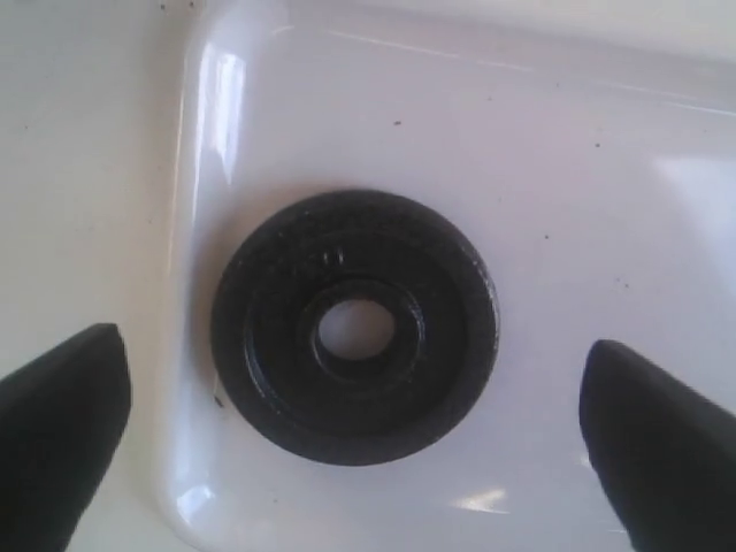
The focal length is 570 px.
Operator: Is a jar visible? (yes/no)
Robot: no
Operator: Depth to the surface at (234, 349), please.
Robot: 183 mm
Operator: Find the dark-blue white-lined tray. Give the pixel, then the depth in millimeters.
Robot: not in view
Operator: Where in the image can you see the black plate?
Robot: (357, 329)
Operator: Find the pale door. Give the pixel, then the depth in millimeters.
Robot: no pale door in view
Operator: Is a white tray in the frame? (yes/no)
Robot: yes
